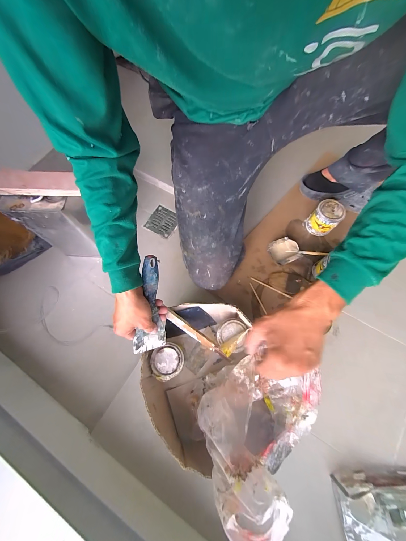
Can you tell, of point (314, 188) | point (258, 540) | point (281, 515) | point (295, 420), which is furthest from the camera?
point (314, 188)

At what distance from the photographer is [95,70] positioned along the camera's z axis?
22.3 centimetres

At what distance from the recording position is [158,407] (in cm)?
43.8

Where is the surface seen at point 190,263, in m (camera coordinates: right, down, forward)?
(-0.031, -0.017, 0.500)

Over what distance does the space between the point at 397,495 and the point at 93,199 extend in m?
0.826

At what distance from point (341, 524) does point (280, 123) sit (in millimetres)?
792

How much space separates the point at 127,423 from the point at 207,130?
695 mm

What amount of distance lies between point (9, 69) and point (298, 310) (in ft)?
1.427

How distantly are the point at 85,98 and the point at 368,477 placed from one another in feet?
2.742

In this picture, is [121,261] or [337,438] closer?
[121,261]

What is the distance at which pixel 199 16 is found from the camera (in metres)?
0.187

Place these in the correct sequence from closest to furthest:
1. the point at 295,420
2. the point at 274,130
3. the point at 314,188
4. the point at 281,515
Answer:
the point at 281,515 → the point at 295,420 → the point at 274,130 → the point at 314,188

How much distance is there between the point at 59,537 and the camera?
42.1cm

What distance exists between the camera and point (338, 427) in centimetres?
47.7

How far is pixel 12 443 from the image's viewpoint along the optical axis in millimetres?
365

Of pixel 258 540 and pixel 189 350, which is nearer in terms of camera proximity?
pixel 258 540

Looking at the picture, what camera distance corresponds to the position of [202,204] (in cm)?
41.5

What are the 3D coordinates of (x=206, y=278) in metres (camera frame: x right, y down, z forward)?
(0.007, 0.019, 0.494)

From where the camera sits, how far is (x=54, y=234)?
54.6 cm

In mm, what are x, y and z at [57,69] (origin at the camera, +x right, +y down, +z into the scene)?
(-147, -204, 208)

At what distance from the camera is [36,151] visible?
934mm

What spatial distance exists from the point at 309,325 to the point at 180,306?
0.296 meters

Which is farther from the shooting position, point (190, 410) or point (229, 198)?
point (190, 410)
